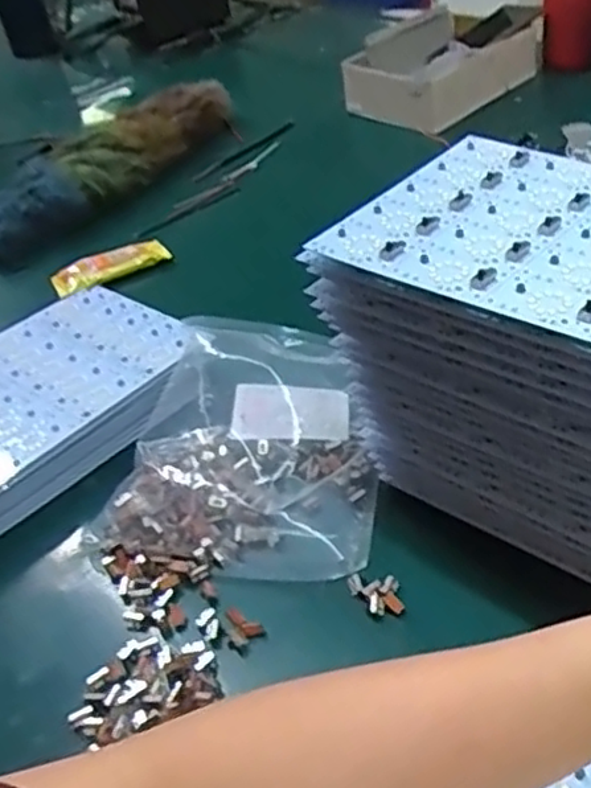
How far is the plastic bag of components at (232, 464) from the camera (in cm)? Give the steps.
Opposite edges: (87, 529), (373, 527)
Actual size ≈ 20.9 cm
Size in the image = √((373 - 87)² + (529 - 527)²) = 286 px
Focal length ≈ 800 px
Distance from the camera = focal length · actual size / size in the image = 800 · 20.9 / 286 = 58.5 cm
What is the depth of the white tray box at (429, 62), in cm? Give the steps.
Opposite edges: (346, 110), (542, 21)
Actual size ≈ 28.7 cm
Size in the image = √((542 - 346)² + (110 - 21)²) = 215 px
Distance from the camera = focal length · actual size / size in the image = 800 · 28.7 / 215 = 106.8 cm
